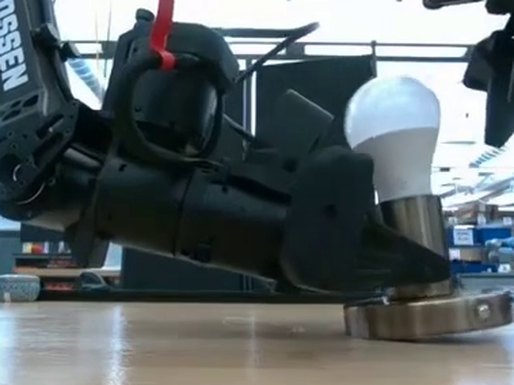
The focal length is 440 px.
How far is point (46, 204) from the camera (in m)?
0.261
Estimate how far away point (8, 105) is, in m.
0.281
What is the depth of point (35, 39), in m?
0.292
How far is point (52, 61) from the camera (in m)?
0.304
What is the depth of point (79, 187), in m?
0.276
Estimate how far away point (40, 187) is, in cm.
26.1
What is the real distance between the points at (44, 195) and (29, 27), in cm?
11.7
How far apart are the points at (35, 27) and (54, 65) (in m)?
0.025
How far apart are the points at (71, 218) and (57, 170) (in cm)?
4.2
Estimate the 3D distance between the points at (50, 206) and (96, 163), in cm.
5.4
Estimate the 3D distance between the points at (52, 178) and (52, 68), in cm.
9.5
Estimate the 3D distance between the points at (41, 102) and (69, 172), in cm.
4.7
